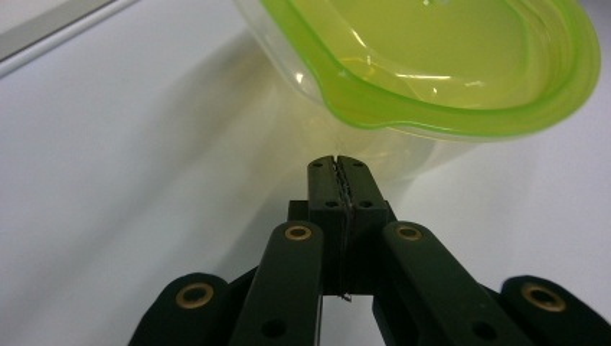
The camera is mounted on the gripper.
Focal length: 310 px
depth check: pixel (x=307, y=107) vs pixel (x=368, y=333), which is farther Pixel (x=307, y=107)
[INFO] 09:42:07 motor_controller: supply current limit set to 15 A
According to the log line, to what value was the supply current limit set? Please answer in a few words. 15 A
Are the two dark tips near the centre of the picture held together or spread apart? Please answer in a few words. Held together
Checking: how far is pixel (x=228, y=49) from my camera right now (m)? ~0.154m
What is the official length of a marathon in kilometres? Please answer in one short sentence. A marathon is officially 42.195 kilometres long.
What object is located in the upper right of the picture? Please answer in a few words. A plastic container with a green lid
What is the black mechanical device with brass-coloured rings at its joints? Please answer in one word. Gripper
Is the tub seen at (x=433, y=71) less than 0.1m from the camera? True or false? False
